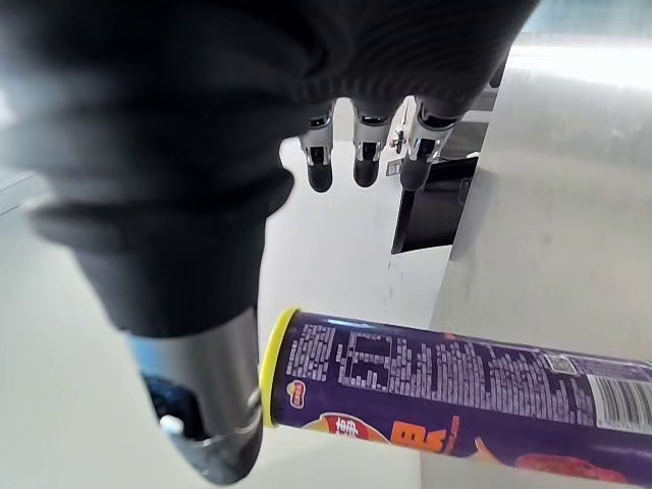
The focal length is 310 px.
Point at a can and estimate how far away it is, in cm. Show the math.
Pixel: (458, 381)
Edge pixels: (453, 456), (470, 339)
Span in the image = sqrt((470 - 453)^2 + (456 - 339)^2) = 118 px
Physical span ≈ 4.2 cm
Depth = focal length * physical span / span in the image = 310 * 4.2 / 118 = 11.0 cm
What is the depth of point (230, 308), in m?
0.064
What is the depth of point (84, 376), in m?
0.727
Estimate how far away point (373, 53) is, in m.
0.062
